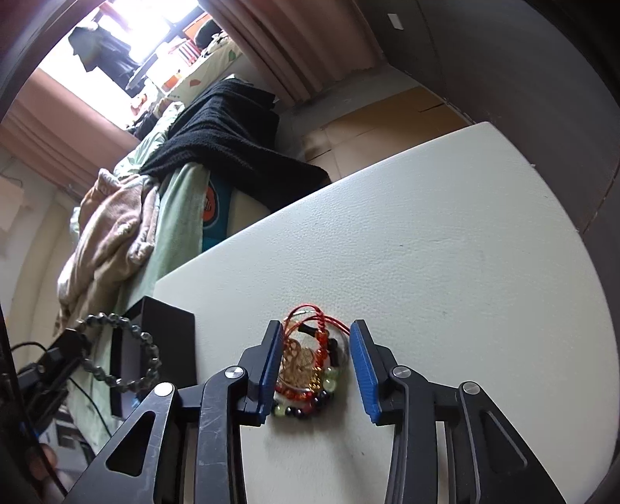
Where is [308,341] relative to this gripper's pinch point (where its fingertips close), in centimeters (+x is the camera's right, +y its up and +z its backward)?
(-0.4, -1.0, -1.4)

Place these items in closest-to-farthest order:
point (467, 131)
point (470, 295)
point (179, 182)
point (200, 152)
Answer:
point (470, 295) < point (467, 131) < point (179, 182) < point (200, 152)

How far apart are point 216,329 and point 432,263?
0.17 m

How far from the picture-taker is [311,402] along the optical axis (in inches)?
4.70

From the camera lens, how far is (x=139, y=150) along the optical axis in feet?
2.73

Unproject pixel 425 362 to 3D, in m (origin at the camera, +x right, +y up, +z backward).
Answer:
(0.057, -0.048, -0.104)

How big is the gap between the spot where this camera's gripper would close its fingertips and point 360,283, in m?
0.04

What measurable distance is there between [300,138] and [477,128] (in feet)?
3.58

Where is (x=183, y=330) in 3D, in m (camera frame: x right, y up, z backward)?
(-0.121, -0.059, -0.194)

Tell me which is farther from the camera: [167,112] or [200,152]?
[167,112]

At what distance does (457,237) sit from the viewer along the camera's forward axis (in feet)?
0.39

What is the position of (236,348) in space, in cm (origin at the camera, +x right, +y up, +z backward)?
(-6.0, -6.3, -17.1)

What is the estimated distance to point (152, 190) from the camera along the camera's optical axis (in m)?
0.46

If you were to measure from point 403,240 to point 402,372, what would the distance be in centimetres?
8.6

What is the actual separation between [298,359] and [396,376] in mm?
77

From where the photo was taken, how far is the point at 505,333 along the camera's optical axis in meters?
0.09

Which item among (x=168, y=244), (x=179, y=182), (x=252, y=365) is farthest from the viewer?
(x=179, y=182)

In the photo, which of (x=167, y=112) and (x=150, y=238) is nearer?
(x=150, y=238)

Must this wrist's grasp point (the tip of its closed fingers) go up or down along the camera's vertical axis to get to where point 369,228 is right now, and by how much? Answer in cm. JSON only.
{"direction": "up", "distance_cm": 6.1}

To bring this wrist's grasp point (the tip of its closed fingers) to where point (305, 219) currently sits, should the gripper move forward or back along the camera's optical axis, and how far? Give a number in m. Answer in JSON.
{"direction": "forward", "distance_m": 0.057}

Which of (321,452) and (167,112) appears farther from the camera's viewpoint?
(167,112)

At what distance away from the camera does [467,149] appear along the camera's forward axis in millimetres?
131

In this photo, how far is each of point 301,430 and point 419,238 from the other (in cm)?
13.6

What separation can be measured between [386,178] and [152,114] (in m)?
1.79

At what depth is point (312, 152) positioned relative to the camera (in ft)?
3.17

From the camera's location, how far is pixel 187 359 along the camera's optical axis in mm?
183

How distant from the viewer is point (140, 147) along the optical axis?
829 millimetres
